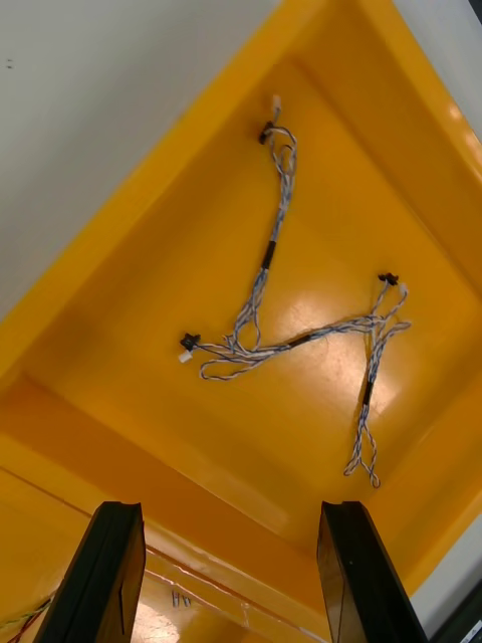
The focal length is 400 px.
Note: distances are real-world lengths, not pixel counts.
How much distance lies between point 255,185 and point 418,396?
22.9 cm

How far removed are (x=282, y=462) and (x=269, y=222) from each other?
0.188 meters

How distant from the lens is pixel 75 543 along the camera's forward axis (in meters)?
0.284

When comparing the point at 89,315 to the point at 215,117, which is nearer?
the point at 215,117

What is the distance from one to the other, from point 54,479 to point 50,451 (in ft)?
0.048

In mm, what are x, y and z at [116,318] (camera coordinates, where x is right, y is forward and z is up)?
(-76, 260, 1)

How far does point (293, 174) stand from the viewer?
0.270 metres

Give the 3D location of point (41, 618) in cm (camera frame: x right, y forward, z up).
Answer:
(-14.0, 28.8, -21.8)

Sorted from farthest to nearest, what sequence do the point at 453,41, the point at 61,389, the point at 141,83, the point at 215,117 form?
1. the point at 453,41
2. the point at 61,389
3. the point at 141,83
4. the point at 215,117

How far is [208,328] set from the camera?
0.278m

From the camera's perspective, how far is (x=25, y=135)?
0.737 ft

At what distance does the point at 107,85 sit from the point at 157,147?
8.0 cm

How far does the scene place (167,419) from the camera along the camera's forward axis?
28.3 cm

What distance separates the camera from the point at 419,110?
228 mm

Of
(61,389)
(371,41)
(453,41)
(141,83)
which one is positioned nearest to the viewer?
(371,41)

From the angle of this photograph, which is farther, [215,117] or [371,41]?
[371,41]

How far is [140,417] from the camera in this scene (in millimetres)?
278

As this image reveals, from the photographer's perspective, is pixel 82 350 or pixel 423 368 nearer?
pixel 82 350

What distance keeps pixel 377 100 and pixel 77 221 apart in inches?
7.81

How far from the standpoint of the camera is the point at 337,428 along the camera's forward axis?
0.326 meters

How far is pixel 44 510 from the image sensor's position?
0.206 m

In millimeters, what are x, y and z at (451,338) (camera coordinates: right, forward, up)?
(189, 341, -15)

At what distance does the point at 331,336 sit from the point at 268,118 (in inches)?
6.34
